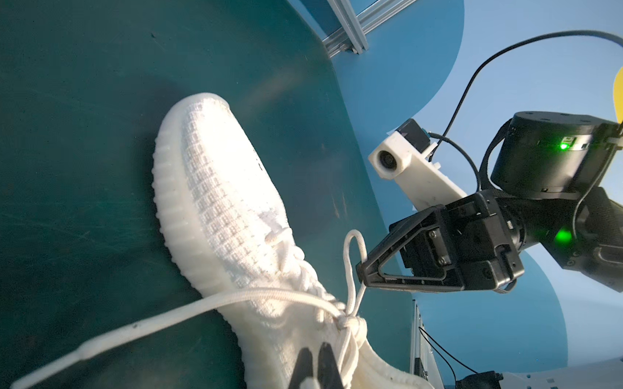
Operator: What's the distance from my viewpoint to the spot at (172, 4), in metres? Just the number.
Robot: 0.189
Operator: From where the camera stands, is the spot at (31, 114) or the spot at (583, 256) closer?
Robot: spot at (31, 114)
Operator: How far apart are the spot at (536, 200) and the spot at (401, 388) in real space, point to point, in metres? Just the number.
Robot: 0.196
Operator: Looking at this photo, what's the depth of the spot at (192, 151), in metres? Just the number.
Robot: 0.120
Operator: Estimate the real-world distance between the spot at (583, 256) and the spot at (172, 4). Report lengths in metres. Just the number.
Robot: 0.381
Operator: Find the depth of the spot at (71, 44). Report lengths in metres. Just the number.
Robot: 0.121
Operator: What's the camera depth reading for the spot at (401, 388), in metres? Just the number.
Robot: 0.132
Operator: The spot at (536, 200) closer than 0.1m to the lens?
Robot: No.
